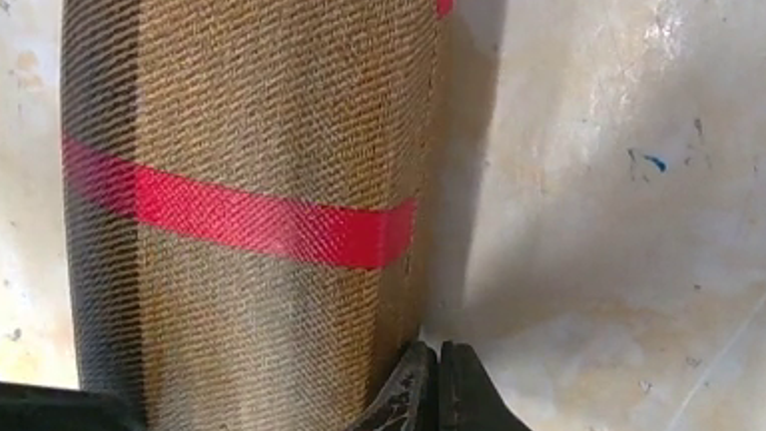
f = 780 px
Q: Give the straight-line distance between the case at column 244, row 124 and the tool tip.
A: 6.1 centimeters
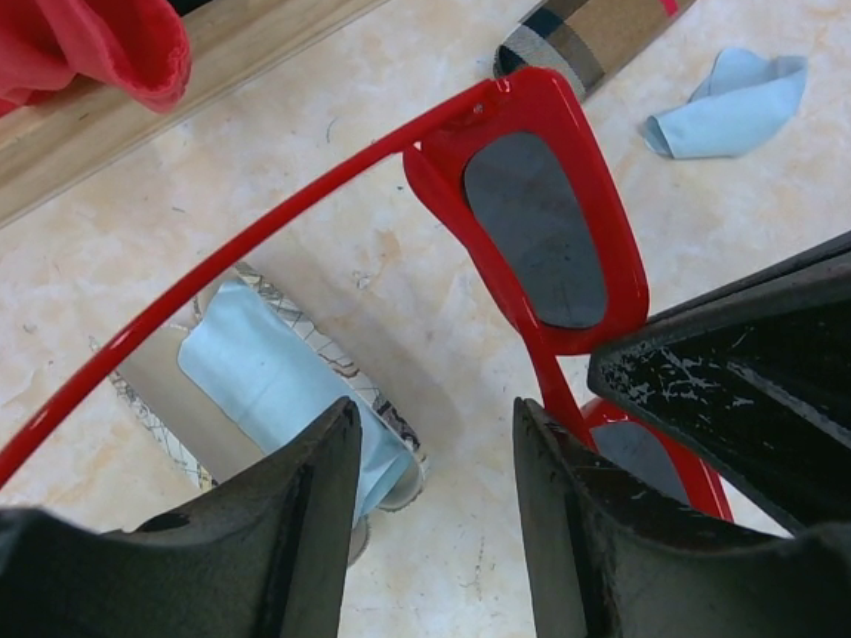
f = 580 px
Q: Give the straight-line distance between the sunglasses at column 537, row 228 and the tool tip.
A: 5.3 centimeters
